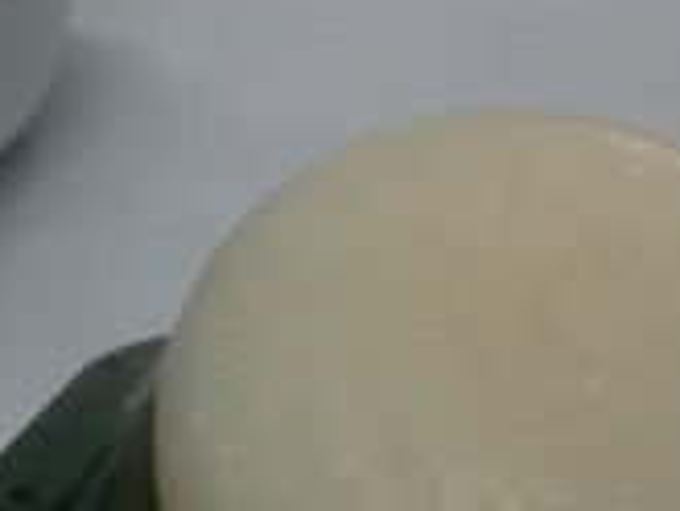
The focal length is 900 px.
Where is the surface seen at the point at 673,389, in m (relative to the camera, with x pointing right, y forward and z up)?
(0.027, 0.069, -0.011)

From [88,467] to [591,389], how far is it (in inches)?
1.58

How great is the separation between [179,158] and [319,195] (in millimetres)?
107

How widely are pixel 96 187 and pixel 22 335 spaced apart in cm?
3.5

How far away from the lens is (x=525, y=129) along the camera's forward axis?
0.280ft

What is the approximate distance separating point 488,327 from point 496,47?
0.13m

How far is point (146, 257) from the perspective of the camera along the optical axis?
0.563 ft

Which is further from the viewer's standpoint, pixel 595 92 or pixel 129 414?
pixel 595 92

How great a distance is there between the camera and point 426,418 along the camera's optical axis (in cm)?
7.0

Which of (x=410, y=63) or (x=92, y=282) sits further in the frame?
(x=410, y=63)

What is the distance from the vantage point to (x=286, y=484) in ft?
0.23

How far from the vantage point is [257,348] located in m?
0.08

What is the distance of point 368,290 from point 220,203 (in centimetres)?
10.4

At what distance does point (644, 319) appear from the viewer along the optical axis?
0.238 feet

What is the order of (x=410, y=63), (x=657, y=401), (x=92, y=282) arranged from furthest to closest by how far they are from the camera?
(x=410, y=63), (x=92, y=282), (x=657, y=401)

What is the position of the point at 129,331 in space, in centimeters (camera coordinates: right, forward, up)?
(-3.7, 16.2, -1.4)

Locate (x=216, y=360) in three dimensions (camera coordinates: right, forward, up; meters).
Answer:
(-0.010, 0.077, -0.009)

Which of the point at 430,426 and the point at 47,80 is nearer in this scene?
the point at 430,426

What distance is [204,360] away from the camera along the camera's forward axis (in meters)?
0.08

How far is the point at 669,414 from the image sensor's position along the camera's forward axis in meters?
0.07

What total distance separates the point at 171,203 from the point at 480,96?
0.214 feet

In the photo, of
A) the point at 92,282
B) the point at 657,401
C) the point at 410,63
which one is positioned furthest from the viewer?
the point at 410,63

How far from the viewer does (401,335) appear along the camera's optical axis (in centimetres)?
7.4
